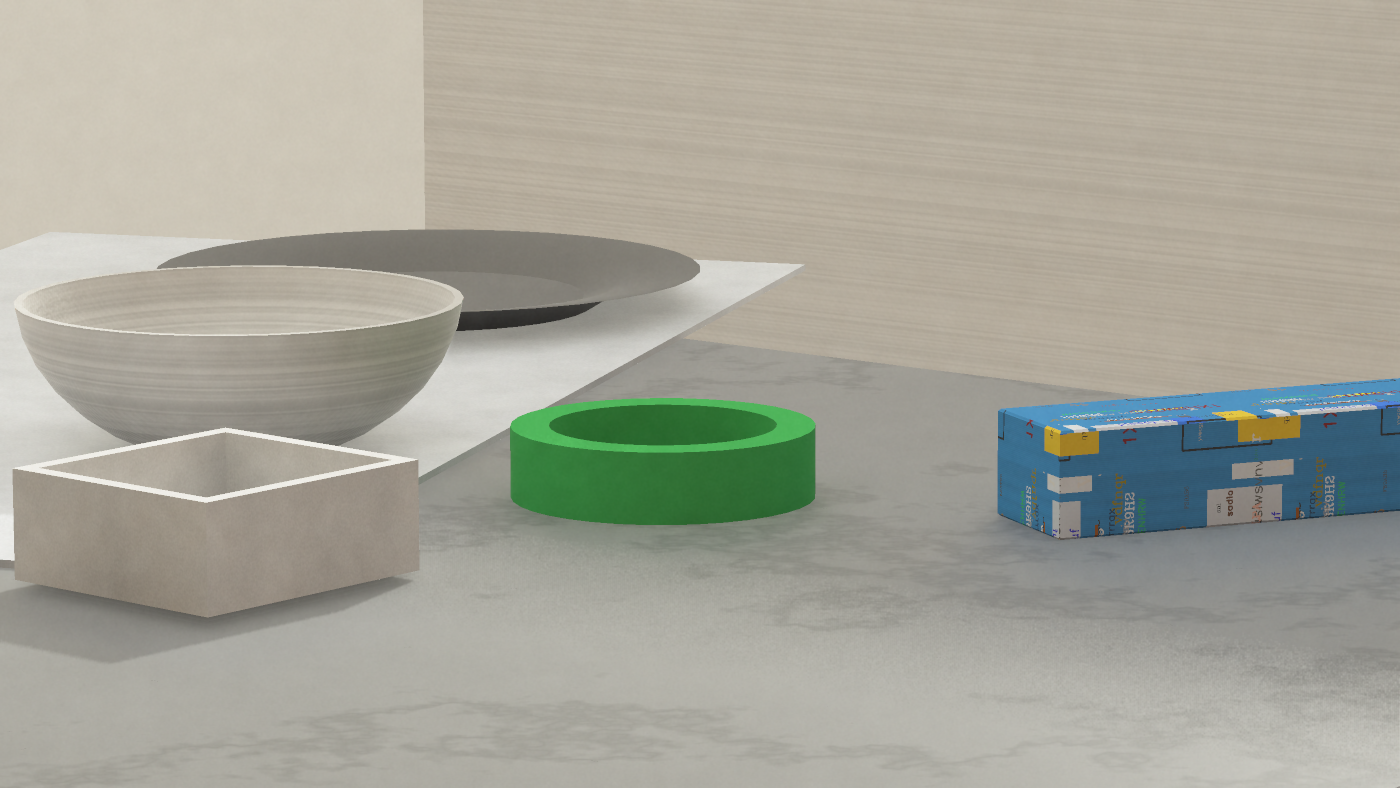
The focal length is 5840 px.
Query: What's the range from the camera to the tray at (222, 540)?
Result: 5.7 feet
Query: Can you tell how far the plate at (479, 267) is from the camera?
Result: 7.8 feet
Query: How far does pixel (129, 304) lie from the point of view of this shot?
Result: 6.8 feet
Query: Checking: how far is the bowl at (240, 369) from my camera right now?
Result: 6.4 feet
